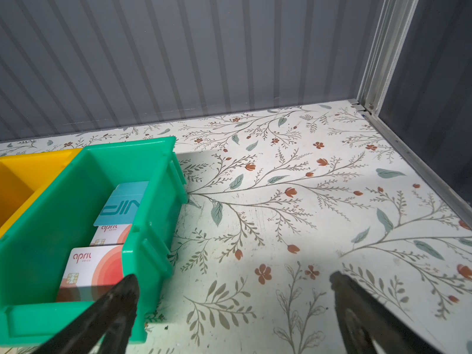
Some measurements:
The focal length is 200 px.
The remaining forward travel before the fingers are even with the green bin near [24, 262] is 53 mm.
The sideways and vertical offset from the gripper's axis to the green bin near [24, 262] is 181 mm to the left and 48 mm down.
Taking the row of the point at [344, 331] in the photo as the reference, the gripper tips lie above it.
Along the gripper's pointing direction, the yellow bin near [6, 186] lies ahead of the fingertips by 156 mm.
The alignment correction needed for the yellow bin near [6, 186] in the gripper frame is 301 mm to the left and 40 mm down.
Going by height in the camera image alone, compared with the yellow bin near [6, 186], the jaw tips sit lower.
